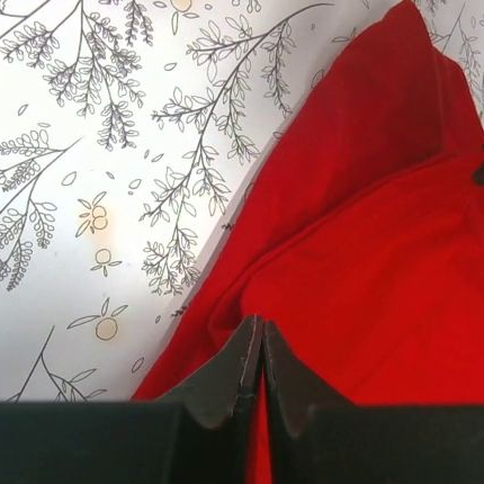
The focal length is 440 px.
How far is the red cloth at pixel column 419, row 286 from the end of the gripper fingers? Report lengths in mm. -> 119 mm.
